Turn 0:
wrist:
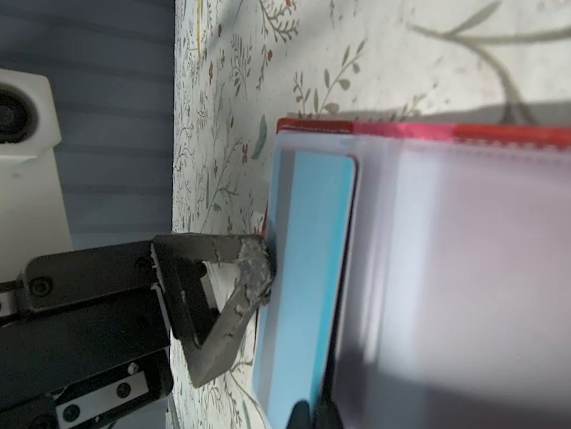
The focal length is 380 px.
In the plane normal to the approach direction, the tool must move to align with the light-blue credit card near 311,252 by 0 cm left and 2 cm up.
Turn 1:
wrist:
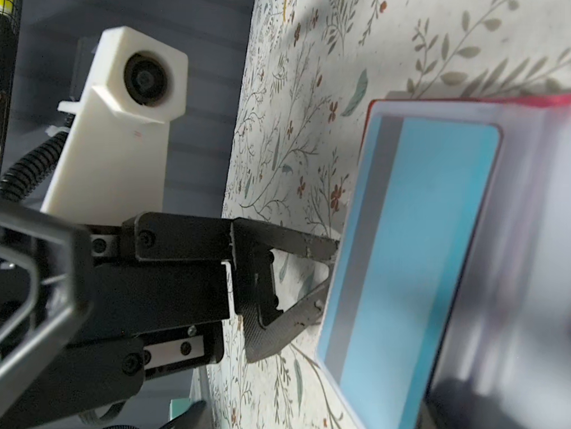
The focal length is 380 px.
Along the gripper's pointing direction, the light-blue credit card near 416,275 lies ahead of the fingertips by 2 cm.
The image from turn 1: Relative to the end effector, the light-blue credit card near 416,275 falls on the right.
